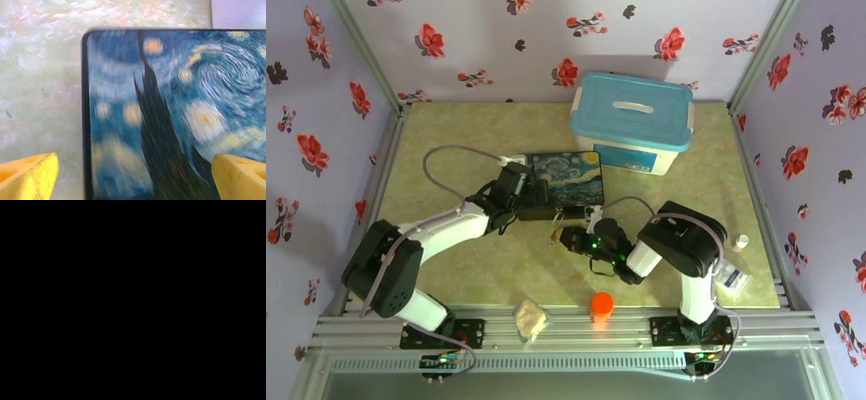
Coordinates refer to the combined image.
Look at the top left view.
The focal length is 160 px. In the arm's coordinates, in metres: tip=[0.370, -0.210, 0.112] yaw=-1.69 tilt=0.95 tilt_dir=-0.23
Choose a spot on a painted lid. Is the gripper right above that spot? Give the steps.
Painted lid: at (166, 104)
Spot straight below the gripper: (132, 153)
Gap right in the image ≈ 0.025 m
Gap up in the image ≈ 0.035 m
Image right, in the arm's axes = (cos(yaw), sin(yaw)) = (cos(-1.69), sin(-1.69)) = (-0.119, -0.993)
Image up, in the arm's axes = (-sin(yaw), cos(yaw)) = (0.993, -0.119)
Move = gap right × image right + gap up × image up = 0.025 × (-0.119, -0.993) + 0.035 × (0.993, -0.119) = (0.032, -0.029) m
Target = tip + move = (0.370, -0.210) + (0.032, -0.029) = (0.402, -0.239) m
Distance to move = √(0.032² + (-0.029)²) = 0.043 m
Lined up (within 0.02 m)? 0.043 ≥ 0.02, so no
